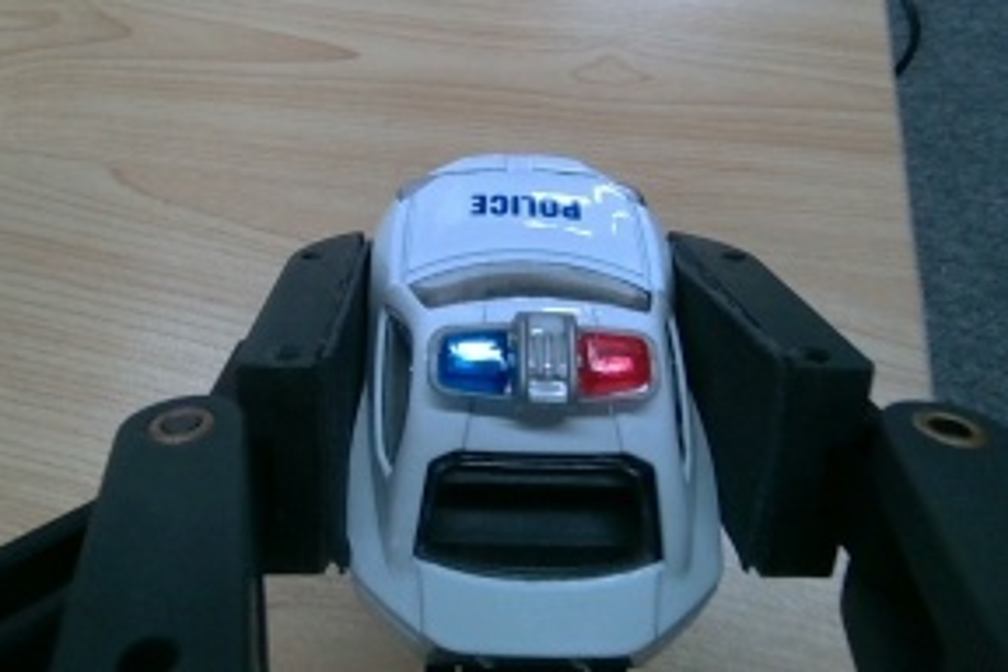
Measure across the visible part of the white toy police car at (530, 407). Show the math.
True span ≈ 3.8 cm
Edges: (362, 407), (694, 407)
Span in pixels = 694 - 362 = 332 px
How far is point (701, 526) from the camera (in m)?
0.082
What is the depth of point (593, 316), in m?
0.085
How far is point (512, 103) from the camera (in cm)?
21.3
